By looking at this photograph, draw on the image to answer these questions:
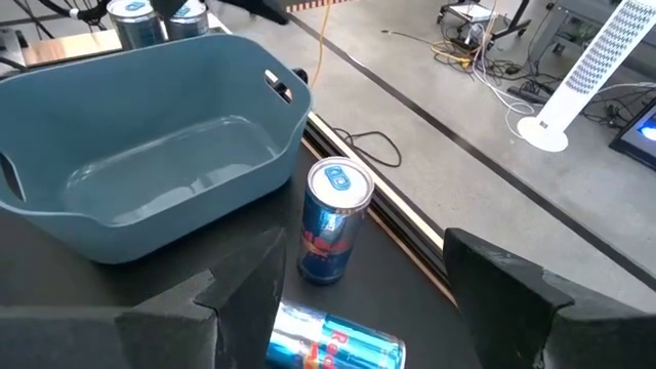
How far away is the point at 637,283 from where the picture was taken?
1.401 m

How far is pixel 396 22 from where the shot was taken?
2.792 m

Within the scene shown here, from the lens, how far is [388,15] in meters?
2.848

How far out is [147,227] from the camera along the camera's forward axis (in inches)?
10.98

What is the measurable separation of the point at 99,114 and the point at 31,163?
0.272 feet

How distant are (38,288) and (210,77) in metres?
0.278

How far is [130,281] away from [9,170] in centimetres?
13.8

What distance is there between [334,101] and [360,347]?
5.896ft

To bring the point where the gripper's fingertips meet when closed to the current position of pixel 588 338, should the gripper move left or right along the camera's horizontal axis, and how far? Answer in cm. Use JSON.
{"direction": "right", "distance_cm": 3.0}

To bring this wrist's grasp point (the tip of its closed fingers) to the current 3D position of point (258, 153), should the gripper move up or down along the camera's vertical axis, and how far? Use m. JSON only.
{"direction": "up", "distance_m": 0.063}

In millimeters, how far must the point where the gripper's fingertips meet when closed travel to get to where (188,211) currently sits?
243

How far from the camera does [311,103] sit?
344mm

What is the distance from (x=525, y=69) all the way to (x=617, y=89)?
1.988ft

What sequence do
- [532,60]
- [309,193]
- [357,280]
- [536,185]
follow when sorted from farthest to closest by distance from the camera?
[532,60]
[536,185]
[357,280]
[309,193]

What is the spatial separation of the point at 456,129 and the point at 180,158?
1.794m

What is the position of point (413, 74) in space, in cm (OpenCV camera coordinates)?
(55.7, -77.2, 227.6)

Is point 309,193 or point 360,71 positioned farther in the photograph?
point 360,71

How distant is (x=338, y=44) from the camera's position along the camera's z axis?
7.893 feet

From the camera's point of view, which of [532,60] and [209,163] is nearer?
[209,163]

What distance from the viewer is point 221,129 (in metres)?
0.456

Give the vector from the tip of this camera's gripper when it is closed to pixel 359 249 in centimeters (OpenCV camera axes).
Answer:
(2.0, 5.3, 27.1)

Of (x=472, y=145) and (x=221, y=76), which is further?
(x=472, y=145)

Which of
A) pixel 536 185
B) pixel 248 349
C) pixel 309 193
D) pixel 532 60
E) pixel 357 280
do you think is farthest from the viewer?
pixel 532 60

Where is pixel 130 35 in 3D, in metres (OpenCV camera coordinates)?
(-0.241, -0.180, 0.391)

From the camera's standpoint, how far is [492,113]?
209.8 cm

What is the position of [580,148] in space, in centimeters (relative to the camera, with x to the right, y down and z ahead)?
(149.2, -23.2, 197.5)

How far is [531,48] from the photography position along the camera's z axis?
2549mm
